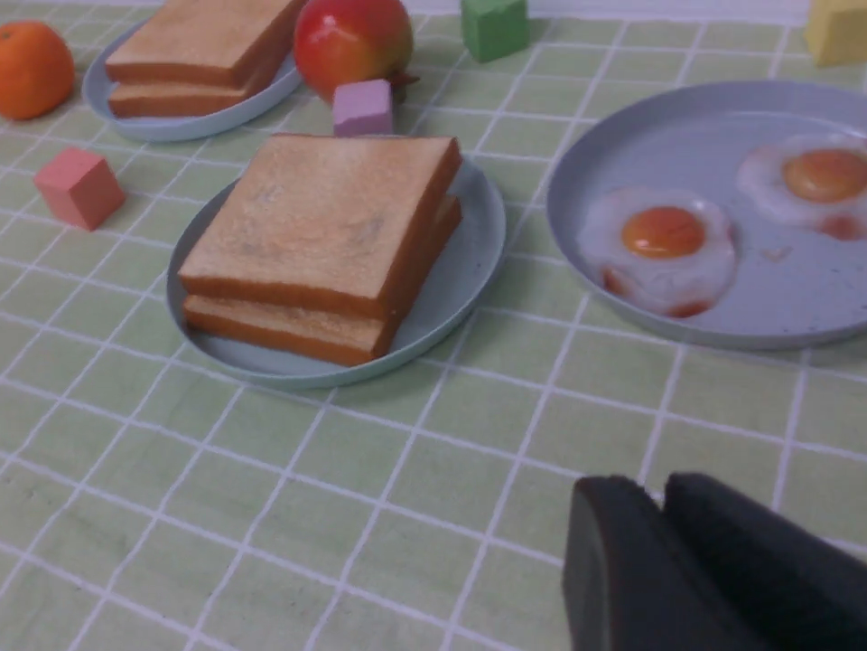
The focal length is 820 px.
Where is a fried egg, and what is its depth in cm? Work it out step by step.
Position in the image: (655, 238)
Opposite edges: (585, 220), (733, 275)
Size in pixels = √((733 − 585)² + (275 − 220)²) = 158 px
Actual size ≈ 7.6 cm
Distance = focal length × actual size ÷ size in pixels = 820 × 7.6 ÷ 158 = 39.4 cm
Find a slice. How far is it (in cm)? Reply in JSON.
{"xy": [318, 229], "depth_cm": 41.5}
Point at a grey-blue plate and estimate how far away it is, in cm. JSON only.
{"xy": [675, 141], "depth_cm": 45.5}
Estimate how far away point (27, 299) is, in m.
0.51
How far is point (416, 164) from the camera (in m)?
0.42
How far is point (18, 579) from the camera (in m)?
0.37
